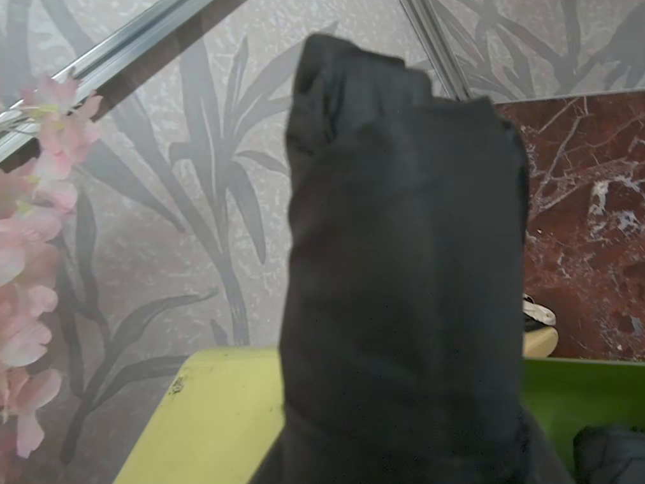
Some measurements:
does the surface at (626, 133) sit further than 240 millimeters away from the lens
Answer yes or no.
yes
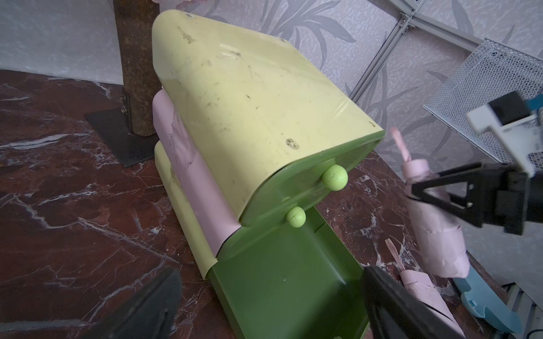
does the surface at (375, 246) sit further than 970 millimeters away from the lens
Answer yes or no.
no
